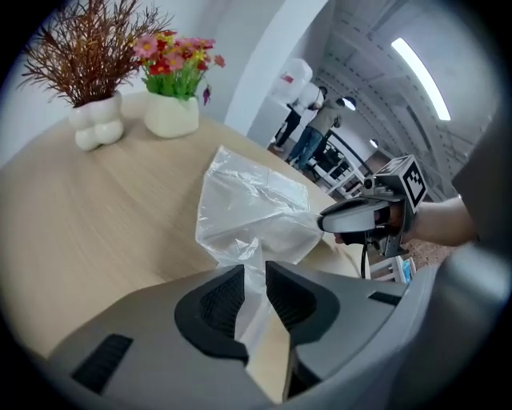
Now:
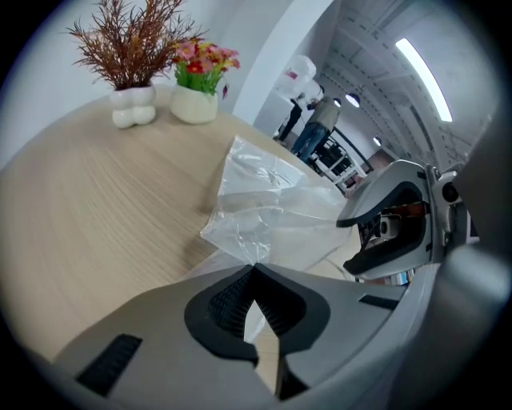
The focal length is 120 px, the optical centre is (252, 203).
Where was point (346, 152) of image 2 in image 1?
[343, 156]
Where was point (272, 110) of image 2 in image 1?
[268, 116]
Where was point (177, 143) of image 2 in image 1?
[144, 166]
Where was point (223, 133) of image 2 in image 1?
[205, 145]
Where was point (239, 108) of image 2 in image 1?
[232, 115]
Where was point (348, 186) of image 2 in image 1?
[347, 190]
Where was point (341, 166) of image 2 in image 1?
[339, 170]
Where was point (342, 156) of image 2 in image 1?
[340, 160]
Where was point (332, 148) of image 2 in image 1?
[330, 152]
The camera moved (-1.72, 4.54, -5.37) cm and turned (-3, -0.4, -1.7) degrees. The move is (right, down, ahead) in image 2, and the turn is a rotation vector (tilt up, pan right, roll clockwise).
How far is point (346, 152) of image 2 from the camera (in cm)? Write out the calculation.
Match in image 1: (343, 156)
Lens distortion: too large to triangulate
Depth by eye ≈ 223.0 cm
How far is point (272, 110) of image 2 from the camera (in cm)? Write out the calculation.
Match in image 1: (268, 116)
Lens distortion: too large to triangulate
Depth by eye ≈ 106.2 cm
